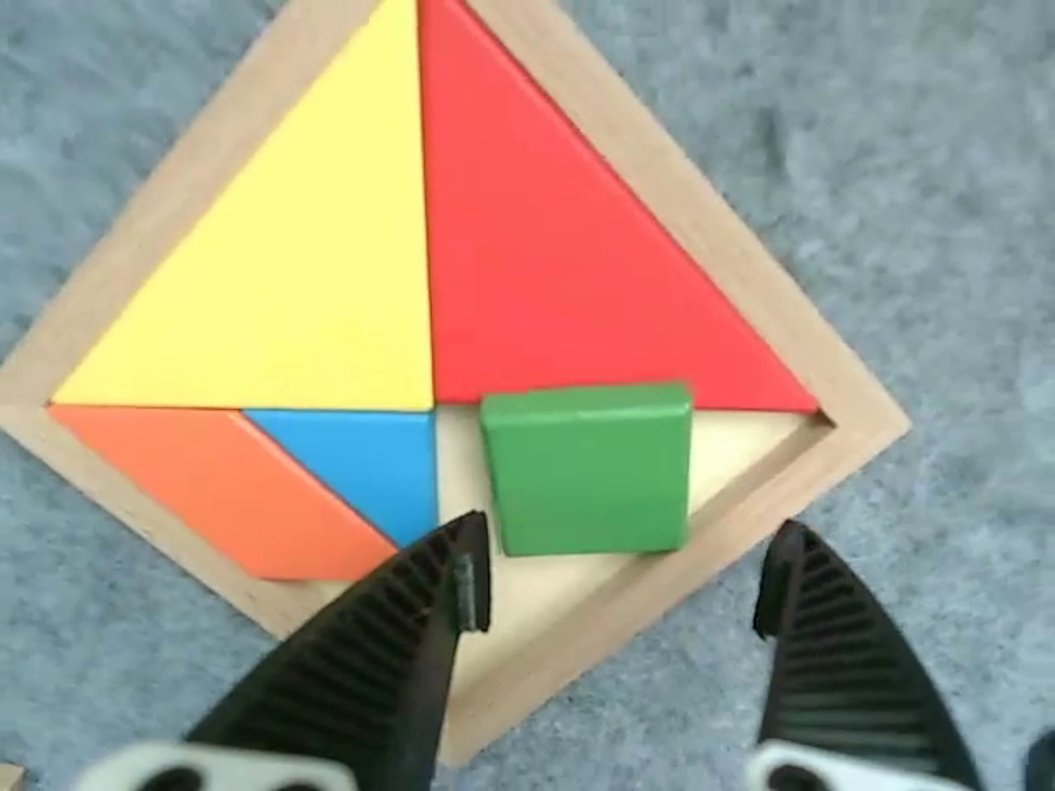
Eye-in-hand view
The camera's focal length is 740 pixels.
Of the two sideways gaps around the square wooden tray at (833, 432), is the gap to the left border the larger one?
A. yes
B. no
A

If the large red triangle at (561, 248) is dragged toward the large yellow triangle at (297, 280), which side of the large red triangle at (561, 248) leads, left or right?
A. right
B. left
B

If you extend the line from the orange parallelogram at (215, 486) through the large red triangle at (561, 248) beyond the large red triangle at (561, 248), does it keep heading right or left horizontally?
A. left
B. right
B

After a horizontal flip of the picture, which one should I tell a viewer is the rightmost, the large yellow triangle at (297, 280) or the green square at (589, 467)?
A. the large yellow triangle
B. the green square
A

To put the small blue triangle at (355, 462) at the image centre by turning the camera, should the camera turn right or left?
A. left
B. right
A

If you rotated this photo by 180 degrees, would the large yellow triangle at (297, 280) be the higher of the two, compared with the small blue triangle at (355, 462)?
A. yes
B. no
B

